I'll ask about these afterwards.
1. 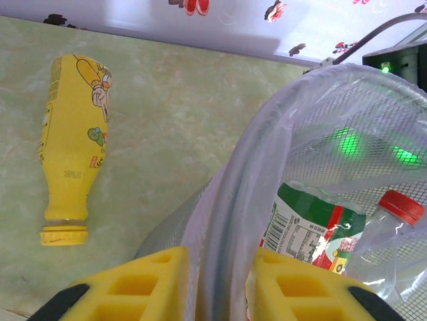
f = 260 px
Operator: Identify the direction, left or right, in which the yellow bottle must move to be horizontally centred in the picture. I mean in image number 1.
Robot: right
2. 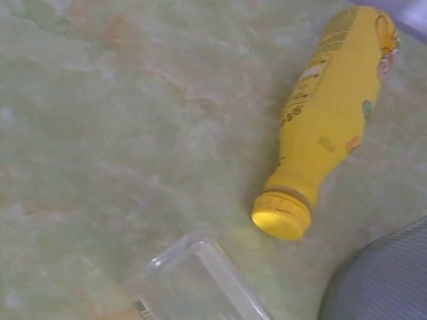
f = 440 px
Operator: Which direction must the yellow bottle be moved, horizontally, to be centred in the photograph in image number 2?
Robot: left
